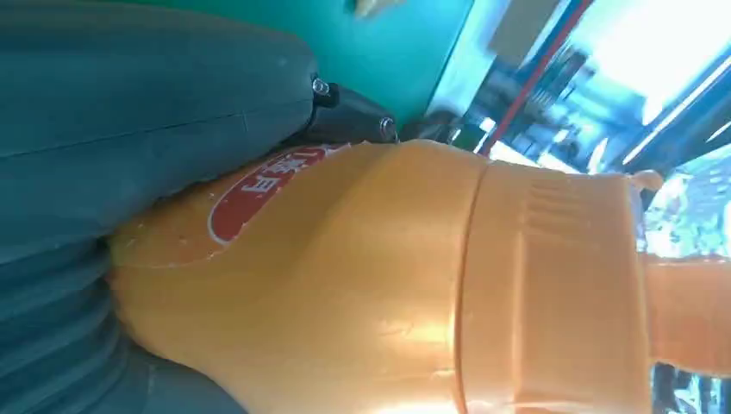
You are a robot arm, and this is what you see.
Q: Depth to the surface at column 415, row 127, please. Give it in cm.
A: 91.5 centimetres
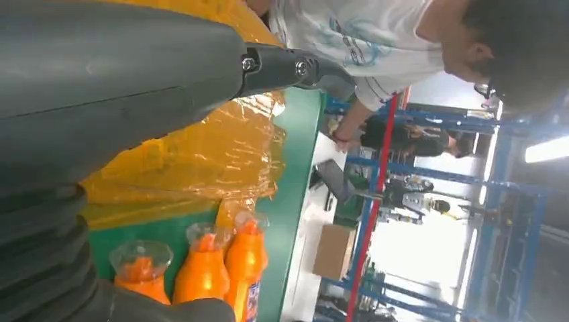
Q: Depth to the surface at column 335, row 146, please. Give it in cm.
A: 116.6 centimetres
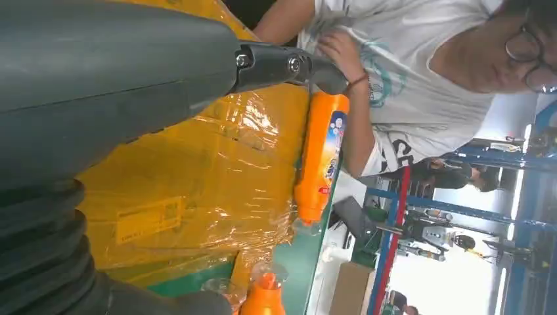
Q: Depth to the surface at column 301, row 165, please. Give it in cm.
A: 56.8 centimetres
